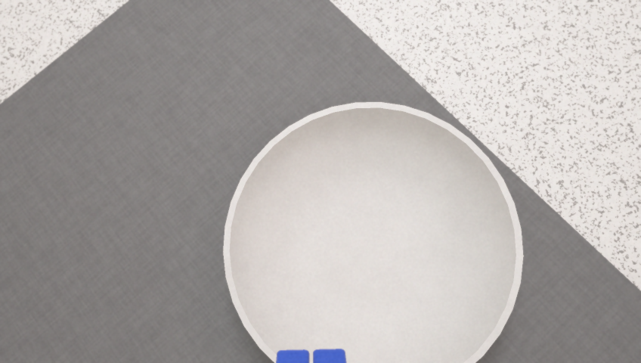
estimated depth of point (x=129, y=23) = 292 mm.
the bowl near (x=373, y=240) depth from viewpoint = 242 mm.
Euclidean the bowl near (x=373, y=240)–point (x=37, y=267) = 192 mm.
point (x=37, y=267) camera distance = 260 mm.
point (x=174, y=358) distance from lens = 241 mm.
point (x=303, y=55) camera distance = 275 mm.
distance camera to point (x=398, y=46) = 273 mm.
